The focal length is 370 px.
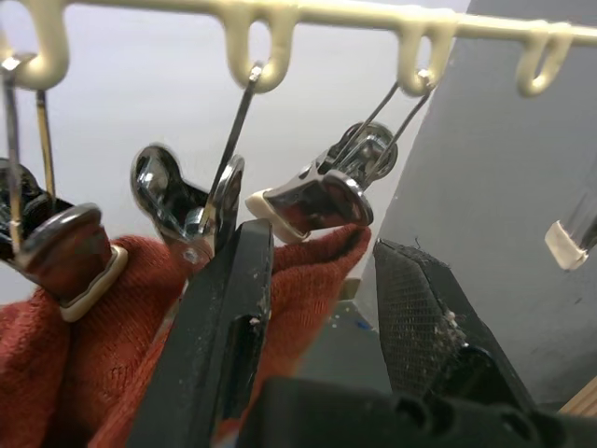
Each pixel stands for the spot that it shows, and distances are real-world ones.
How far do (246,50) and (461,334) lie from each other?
0.076 meters

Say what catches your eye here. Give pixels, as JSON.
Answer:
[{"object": "rust-red sock", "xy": [103, 355]}]

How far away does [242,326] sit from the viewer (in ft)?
0.214

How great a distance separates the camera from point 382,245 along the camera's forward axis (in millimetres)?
98

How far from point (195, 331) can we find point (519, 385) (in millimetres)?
55

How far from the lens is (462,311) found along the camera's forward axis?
0.227ft

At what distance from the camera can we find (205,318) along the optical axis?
2.48 inches

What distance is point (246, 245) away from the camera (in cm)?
8.2

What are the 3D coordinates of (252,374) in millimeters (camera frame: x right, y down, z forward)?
(-8, 27, 65)

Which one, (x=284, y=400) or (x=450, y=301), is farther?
(x=450, y=301)

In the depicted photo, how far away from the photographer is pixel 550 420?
5.1 centimetres

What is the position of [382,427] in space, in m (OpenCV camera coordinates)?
(0.010, 0.025, 0.045)

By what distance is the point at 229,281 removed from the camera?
7.1 centimetres

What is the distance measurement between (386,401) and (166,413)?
0.097ft

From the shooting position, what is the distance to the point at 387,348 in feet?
0.276

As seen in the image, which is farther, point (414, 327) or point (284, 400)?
point (414, 327)
